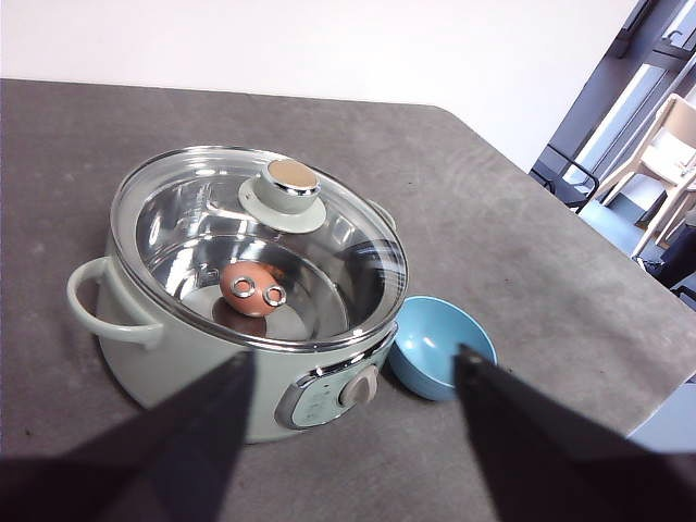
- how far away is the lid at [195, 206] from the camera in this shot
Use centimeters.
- Measured from the camera, the lid at [195, 206] is 44.7 centimetres away.
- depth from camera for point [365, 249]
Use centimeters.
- Seen from the camera, point [365, 249] lies at a depth of 47.9 centimetres.
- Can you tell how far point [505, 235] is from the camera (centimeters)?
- From the look of it, point [505, 235] is 83.9 centimetres from the camera.
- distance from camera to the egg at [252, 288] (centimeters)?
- The camera is separated from the egg at [252, 288] by 42.9 centimetres.
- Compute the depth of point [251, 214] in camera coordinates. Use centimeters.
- The photo places point [251, 214] at a depth of 36.6 centimetres.
